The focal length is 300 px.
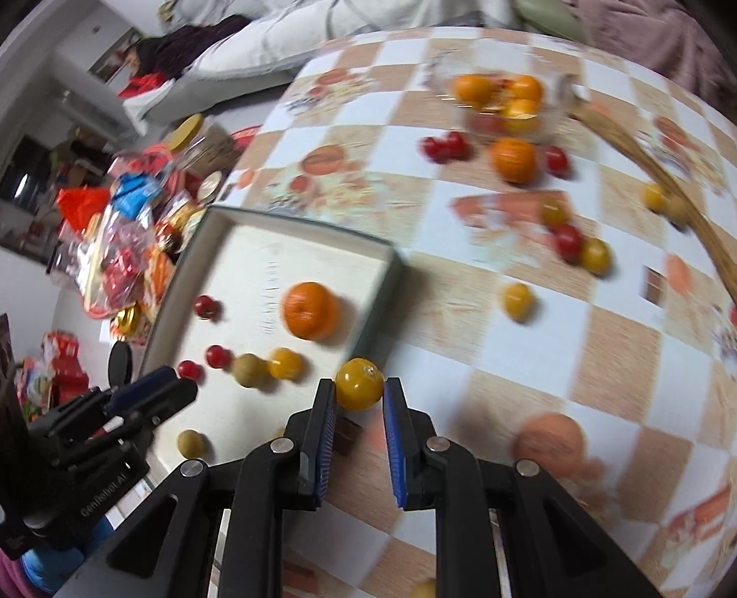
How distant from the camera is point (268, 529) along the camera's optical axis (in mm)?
46

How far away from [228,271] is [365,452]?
0.206 meters

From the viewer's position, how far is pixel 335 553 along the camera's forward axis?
0.160m

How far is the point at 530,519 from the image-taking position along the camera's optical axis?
1.82 inches

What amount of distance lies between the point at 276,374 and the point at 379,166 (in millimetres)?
189

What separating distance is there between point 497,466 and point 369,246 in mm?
157

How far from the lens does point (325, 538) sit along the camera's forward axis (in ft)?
0.546

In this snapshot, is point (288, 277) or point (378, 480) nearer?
point (378, 480)

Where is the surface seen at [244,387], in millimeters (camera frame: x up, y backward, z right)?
(-71, -220, -100)

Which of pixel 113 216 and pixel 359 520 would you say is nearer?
pixel 359 520

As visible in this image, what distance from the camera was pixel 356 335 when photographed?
16.9cm

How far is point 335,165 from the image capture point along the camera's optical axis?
26.2cm

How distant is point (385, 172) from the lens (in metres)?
0.238

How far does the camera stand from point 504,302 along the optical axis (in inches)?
6.52

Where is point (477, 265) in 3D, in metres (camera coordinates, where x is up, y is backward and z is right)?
(0.023, -0.190, 0.073)

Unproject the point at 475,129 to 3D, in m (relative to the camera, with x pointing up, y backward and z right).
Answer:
(0.133, -0.196, 0.084)

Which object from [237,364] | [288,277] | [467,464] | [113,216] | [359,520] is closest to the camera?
[467,464]

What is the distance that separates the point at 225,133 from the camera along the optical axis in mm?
571

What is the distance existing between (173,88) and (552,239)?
217.4 centimetres

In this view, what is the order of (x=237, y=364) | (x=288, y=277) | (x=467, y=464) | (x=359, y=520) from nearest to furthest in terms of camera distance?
1. (x=467, y=464)
2. (x=359, y=520)
3. (x=237, y=364)
4. (x=288, y=277)

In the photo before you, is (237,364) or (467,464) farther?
(237,364)

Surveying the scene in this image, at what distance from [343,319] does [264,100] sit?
5.794 ft

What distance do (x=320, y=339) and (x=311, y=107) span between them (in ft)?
0.964
